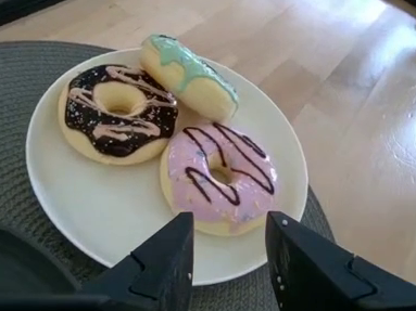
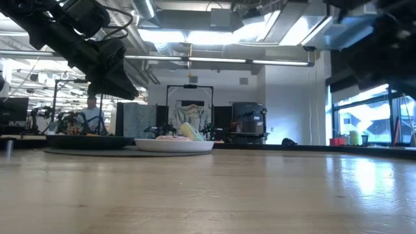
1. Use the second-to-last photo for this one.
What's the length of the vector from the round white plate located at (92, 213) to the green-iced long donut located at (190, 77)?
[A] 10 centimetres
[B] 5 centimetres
A
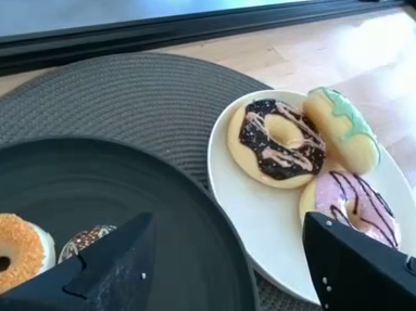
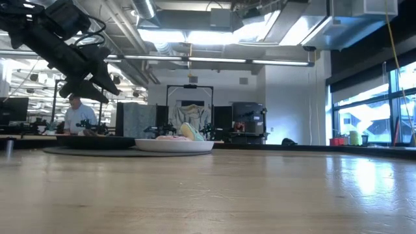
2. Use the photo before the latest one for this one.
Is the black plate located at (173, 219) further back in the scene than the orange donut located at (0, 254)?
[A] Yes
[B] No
A
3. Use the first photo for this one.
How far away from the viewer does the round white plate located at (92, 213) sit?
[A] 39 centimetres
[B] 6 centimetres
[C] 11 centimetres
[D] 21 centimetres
D
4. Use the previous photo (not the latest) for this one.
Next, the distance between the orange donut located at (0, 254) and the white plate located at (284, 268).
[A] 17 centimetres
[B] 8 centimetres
A
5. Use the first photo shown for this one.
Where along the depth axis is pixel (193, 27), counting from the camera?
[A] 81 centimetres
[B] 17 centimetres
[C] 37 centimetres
C
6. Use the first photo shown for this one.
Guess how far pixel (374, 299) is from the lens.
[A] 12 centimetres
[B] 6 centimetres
B
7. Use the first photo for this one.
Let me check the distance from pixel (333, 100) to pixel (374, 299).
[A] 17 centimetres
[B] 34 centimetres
B
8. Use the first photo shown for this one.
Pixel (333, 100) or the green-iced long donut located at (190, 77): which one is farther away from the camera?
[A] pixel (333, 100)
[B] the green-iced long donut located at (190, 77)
A
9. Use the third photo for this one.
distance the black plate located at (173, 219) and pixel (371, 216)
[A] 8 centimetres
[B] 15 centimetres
B
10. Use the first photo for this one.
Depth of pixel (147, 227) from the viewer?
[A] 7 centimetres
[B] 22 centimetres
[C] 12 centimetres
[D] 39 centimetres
B
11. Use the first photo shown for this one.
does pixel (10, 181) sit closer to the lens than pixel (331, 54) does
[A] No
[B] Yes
B
